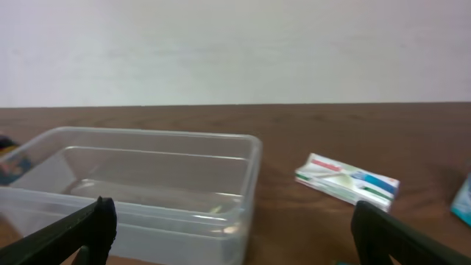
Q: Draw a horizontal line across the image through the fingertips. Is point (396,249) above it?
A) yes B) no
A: B) no
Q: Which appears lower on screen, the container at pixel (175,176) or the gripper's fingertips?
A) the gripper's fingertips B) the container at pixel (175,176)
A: A) the gripper's fingertips
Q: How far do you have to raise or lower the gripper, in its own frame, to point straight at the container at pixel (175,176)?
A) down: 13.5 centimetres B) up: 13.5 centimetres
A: A) down: 13.5 centimetres
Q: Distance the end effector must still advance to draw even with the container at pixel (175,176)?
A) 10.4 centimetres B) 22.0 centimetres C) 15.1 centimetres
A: B) 22.0 centimetres
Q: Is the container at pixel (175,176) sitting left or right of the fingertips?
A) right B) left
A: B) left
